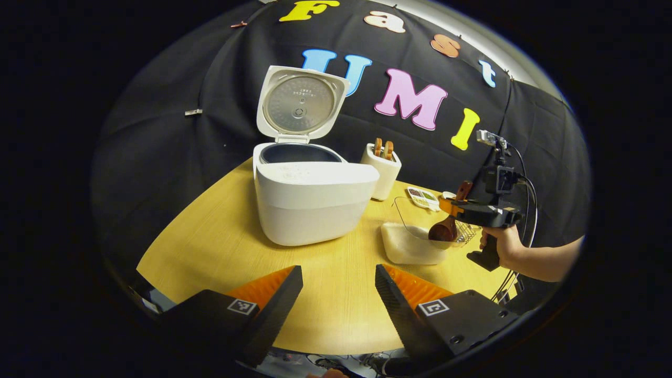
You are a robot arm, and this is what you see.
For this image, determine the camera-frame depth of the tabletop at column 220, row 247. 27.2 cm
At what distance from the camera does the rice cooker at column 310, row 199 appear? 24.5 cm
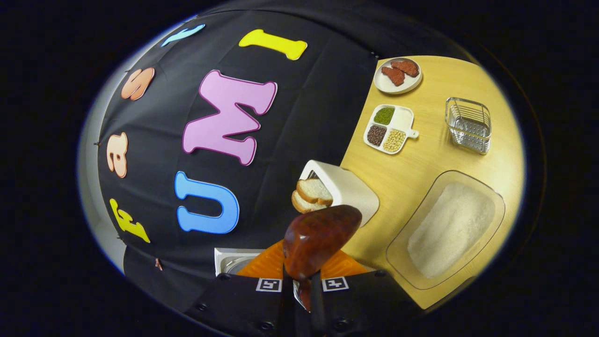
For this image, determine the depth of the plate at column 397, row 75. 30.6 cm
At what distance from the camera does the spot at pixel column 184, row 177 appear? 46.9 cm
